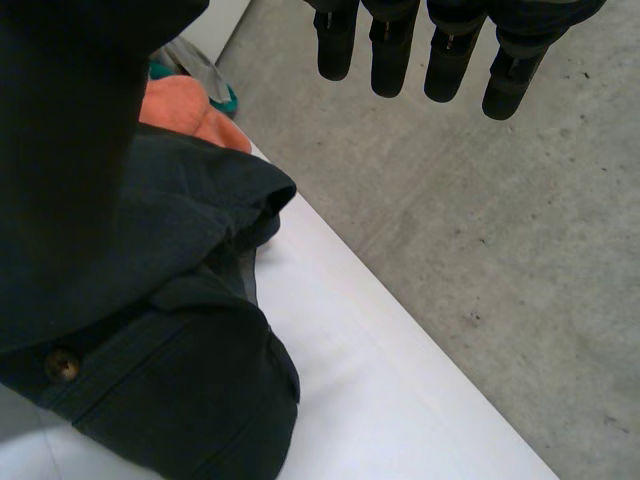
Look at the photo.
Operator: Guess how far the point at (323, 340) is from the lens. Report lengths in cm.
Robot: 50.1 cm
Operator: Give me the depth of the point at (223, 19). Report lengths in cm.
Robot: 85.7 cm
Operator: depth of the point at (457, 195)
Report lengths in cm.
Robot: 62.3 cm
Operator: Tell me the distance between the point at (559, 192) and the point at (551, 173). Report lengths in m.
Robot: 0.029 m
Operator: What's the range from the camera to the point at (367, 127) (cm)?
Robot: 71.1 cm
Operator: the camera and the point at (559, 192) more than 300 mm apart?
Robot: Yes
